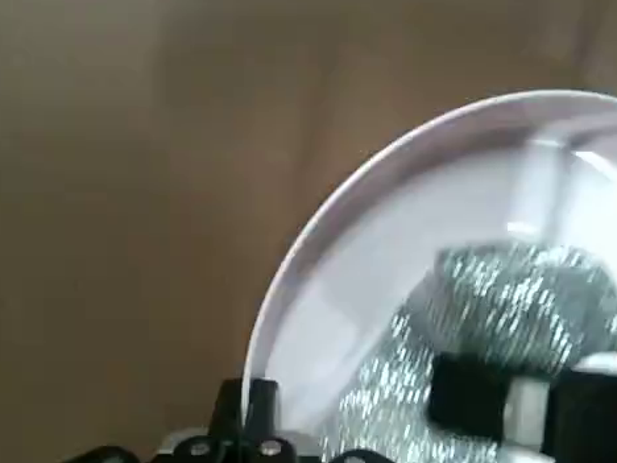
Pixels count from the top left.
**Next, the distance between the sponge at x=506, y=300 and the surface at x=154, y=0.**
Approximately 13.7 centimetres.

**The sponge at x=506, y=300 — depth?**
Approximately 16.8 centimetres.

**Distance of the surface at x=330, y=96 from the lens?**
Approximately 14.6 centimetres.

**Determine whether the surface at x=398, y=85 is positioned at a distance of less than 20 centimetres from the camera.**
Yes.

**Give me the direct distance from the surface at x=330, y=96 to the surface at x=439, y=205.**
Approximately 4.7 centimetres.

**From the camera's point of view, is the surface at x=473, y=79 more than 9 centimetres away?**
Yes.

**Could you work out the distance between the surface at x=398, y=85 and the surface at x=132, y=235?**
Approximately 8.8 centimetres.

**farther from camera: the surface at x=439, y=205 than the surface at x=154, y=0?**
Yes.

